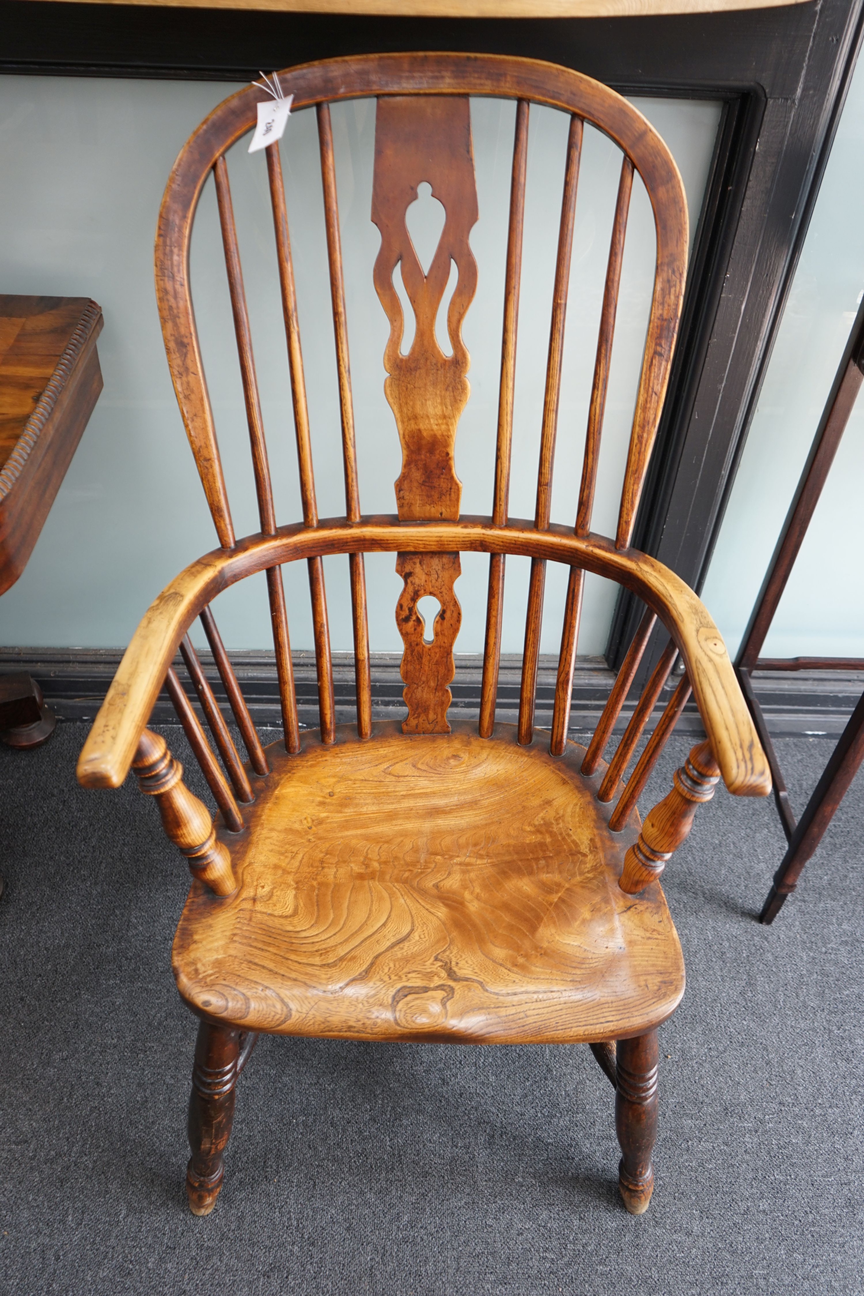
need distance the decorative fretwork splat near (424, 366) to the back spindle near (505, 415)
=> 0.09 meters
the depth at the decorative fretwork splat near (424, 366)?
=> 1.11 meters
Camera-to-back spindle near (505, 415) range?
=> 1.12 meters
Report the depth value at point (461, 935).
=> 1.04 meters
Point (141, 1069) is how far from the camera?
=> 1.34 meters
Need depth of point (780, 386) from the camera.
=> 1.47 meters
At what distance from the camera does point (757, 1108) appear?
=> 1.33 meters
